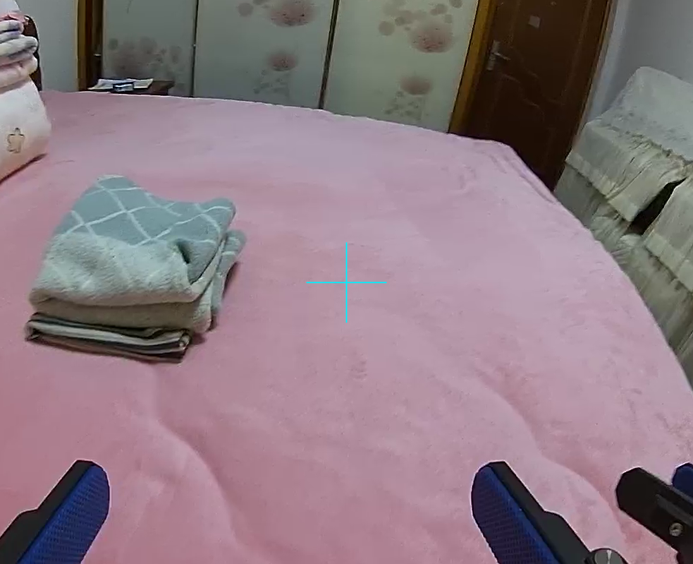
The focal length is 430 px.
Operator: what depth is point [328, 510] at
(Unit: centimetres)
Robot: 34.9 cm.
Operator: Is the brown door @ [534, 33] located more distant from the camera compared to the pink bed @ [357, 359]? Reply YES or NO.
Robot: YES.
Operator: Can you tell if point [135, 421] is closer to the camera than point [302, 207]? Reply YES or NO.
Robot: YES.
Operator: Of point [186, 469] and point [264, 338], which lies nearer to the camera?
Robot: Point [186, 469].
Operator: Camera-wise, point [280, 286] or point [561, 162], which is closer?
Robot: Point [280, 286].
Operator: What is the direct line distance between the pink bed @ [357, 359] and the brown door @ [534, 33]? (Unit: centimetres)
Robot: 291.2 cm.
